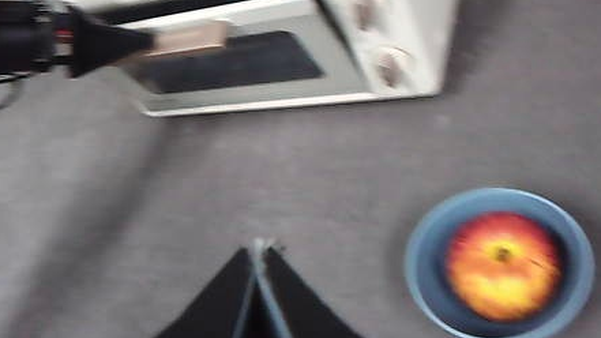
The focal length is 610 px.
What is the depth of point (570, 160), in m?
0.51
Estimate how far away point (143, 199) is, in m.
0.71
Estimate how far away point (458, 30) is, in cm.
65.7
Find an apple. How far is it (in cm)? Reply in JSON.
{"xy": [499, 266], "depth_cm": 43.0}
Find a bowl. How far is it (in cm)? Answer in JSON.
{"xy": [424, 274], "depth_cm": 47.0}
